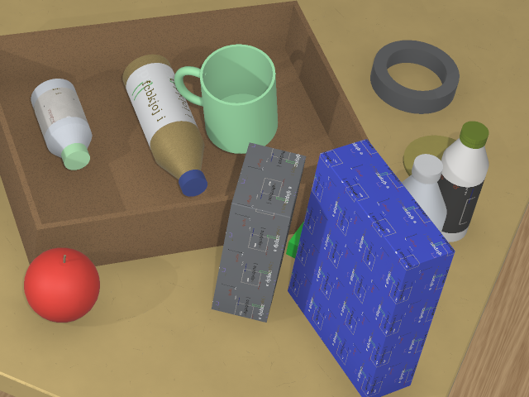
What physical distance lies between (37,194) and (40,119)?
3.64 inches

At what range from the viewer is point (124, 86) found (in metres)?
2.125

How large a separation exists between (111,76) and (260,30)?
19.3 cm

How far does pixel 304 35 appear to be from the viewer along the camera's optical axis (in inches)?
84.32

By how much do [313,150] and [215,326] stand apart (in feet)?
0.983

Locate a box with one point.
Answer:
(257, 231)

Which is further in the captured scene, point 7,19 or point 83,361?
point 7,19

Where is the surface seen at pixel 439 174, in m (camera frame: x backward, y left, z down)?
(-1.804, -0.177, -0.024)

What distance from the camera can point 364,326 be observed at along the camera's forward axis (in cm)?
181.0

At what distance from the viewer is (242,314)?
6.258ft

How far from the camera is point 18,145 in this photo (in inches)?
80.03

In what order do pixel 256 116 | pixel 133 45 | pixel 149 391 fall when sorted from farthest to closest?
pixel 133 45 → pixel 256 116 → pixel 149 391

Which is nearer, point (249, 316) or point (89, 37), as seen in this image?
point (249, 316)

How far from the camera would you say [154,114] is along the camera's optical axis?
2.026 m

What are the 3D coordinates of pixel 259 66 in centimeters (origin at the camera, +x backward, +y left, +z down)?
(-202.6, 0.5, -15.0)

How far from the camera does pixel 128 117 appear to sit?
2.090m

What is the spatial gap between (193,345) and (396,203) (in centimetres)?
28.1

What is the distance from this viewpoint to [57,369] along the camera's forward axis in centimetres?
182.8
